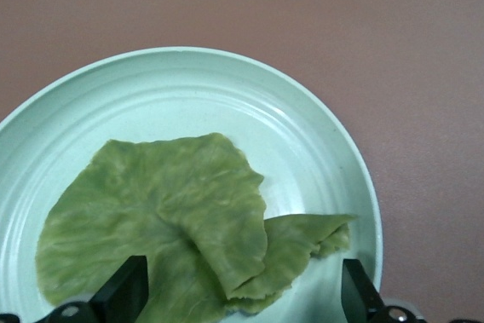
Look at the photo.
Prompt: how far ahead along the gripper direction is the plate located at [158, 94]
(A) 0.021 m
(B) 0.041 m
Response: B

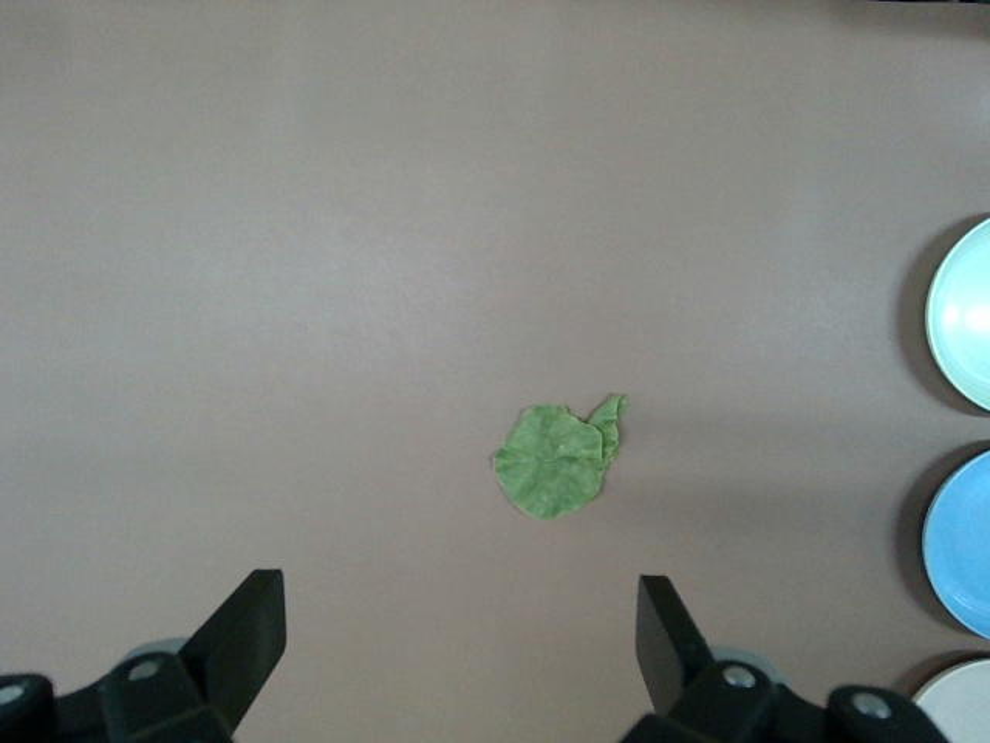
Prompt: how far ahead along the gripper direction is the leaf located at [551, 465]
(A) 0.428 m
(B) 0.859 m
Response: A

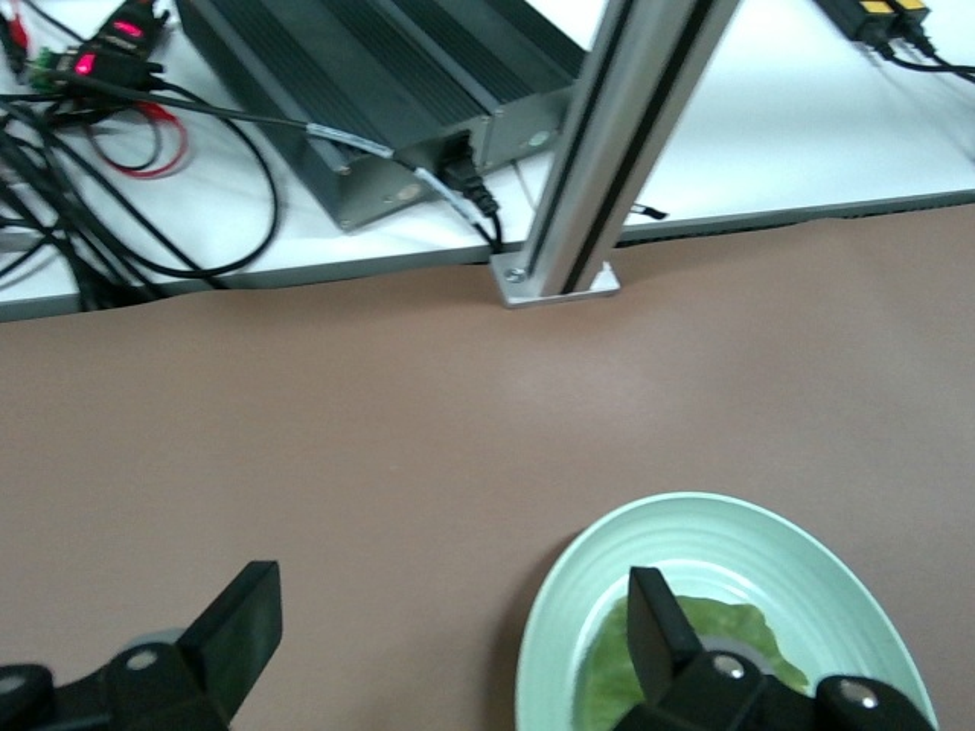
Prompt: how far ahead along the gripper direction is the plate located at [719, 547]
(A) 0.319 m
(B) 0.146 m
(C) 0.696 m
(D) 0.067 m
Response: B

